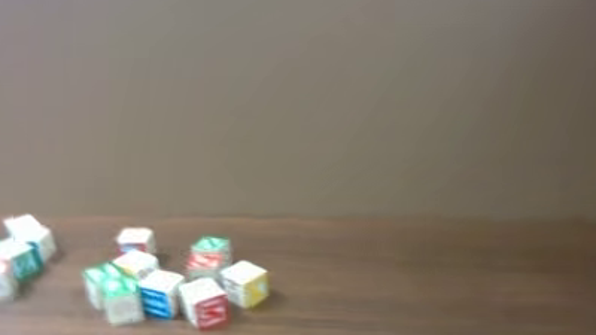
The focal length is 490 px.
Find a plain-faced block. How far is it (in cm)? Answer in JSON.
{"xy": [245, 277], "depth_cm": 44.6}
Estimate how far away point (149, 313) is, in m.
0.441
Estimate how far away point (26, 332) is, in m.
0.422
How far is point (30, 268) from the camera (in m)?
0.509
